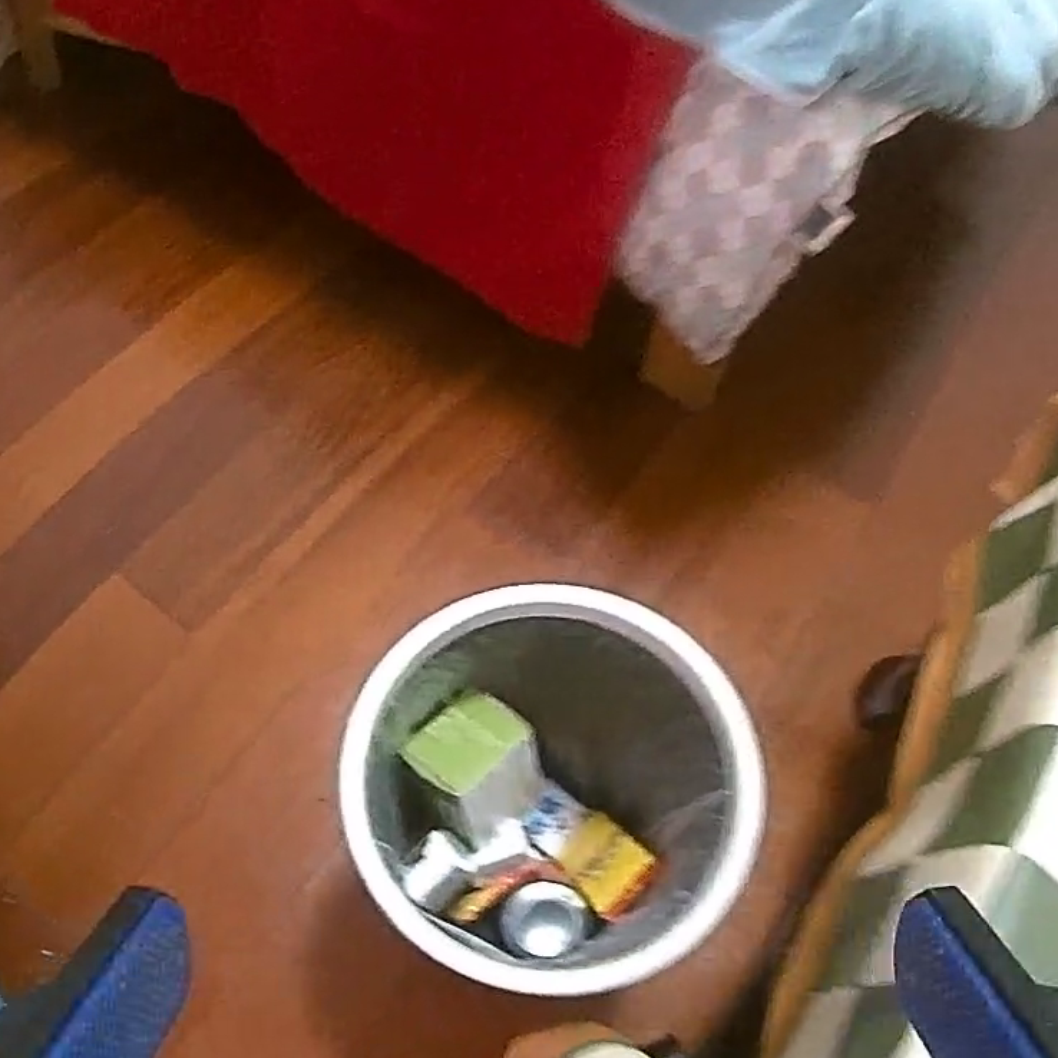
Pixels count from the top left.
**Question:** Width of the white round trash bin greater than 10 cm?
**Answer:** Yes.

